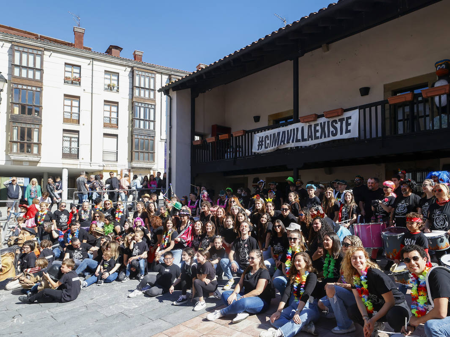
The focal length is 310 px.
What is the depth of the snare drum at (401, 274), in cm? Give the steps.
Endpoints: (395, 263), (406, 284)
Actual size ~ 30.4 cm
Apparent size = sqrt((406 - 395)**2 + (284 - 263)**2) = 24 px
Distance = focal length * actual size / apparent size = 310 * 30.4 / 24 = 392.7 cm
